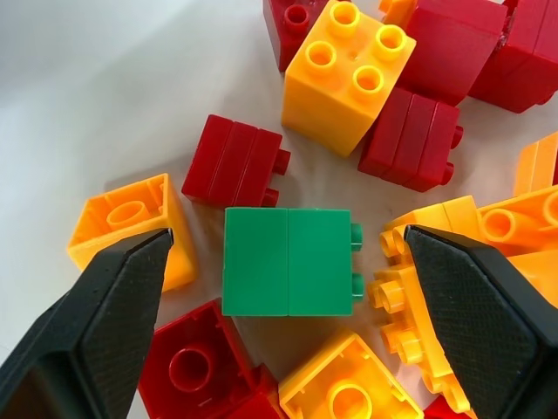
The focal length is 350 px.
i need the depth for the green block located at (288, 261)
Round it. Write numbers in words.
Ten centimetres.
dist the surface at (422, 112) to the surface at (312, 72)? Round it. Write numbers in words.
Five centimetres.
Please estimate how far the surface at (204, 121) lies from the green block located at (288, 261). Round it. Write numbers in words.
Seven centimetres.
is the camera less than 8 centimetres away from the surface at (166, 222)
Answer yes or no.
No.
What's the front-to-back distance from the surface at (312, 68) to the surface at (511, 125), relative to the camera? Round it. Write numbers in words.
Four centimetres.
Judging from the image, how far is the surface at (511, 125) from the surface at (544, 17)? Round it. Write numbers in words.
Four centimetres.
